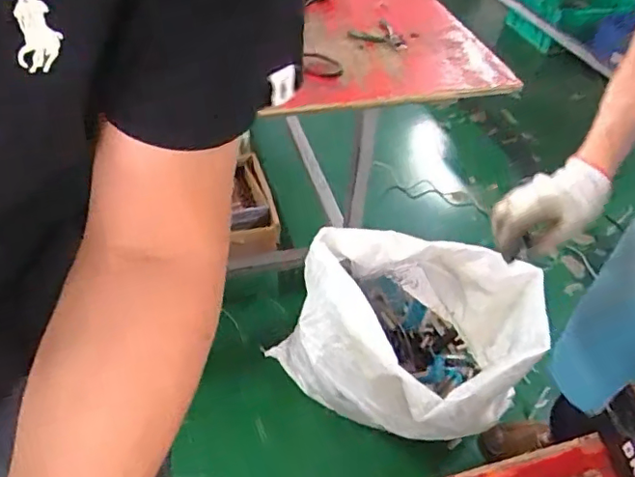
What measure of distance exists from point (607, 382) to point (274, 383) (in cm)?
78.1

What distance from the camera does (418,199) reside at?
2.079m

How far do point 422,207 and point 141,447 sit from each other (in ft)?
5.942

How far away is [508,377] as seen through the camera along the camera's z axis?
114.9 cm

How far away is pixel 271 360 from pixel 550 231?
2.919 ft

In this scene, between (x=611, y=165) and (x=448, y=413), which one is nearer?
(x=611, y=165)

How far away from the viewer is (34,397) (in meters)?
0.322

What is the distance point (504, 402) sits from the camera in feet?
4.107

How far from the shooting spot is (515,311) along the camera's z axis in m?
1.165

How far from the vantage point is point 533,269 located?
3.764ft

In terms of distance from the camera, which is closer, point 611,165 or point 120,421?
point 120,421

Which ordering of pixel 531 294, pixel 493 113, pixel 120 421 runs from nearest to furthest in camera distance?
pixel 120 421, pixel 531 294, pixel 493 113

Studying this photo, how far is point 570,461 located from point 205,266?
0.393m

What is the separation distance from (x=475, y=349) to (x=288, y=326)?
47.0 cm

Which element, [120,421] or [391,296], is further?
[391,296]

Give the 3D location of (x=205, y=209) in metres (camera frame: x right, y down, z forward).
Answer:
(-0.066, -0.017, 0.329)

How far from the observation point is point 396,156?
7.007 ft

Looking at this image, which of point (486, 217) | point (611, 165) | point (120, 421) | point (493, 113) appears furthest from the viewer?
point (493, 113)

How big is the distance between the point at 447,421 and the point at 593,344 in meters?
0.314

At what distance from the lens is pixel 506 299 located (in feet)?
3.864

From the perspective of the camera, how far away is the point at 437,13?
3.812 ft

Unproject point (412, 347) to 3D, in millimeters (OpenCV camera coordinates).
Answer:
(229, 261, 1356)

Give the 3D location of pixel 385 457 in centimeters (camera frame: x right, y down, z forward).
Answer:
(15.3, 49.2, 126.7)
